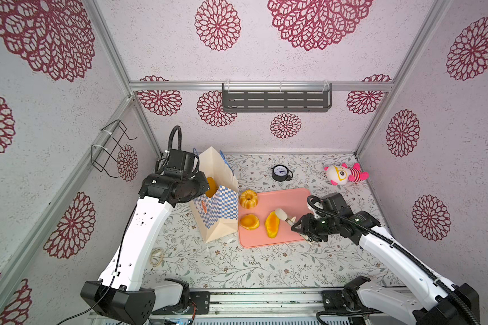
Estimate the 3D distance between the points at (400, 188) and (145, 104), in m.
1.271
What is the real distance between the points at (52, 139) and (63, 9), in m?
0.400
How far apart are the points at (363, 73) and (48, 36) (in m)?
1.112
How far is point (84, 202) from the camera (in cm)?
71.6
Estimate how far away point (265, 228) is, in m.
0.919
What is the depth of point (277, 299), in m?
0.772
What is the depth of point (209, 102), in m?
1.032
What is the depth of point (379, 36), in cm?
81.9
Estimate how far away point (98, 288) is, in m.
0.377
